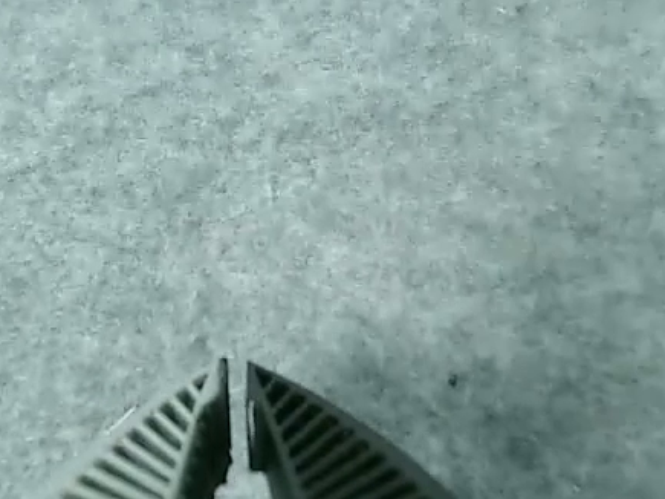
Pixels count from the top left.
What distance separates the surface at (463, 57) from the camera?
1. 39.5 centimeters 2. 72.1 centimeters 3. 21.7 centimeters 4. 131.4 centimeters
3. 21.7 centimeters
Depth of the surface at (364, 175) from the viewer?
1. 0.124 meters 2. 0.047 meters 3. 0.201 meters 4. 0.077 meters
3. 0.201 meters
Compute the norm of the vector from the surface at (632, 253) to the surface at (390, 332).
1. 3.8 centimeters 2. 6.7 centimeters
2. 6.7 centimeters
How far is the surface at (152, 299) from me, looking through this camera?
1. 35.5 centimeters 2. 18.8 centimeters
2. 18.8 centimeters
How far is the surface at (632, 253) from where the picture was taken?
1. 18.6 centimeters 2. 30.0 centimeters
1. 18.6 centimeters
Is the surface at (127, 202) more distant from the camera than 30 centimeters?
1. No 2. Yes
1. No
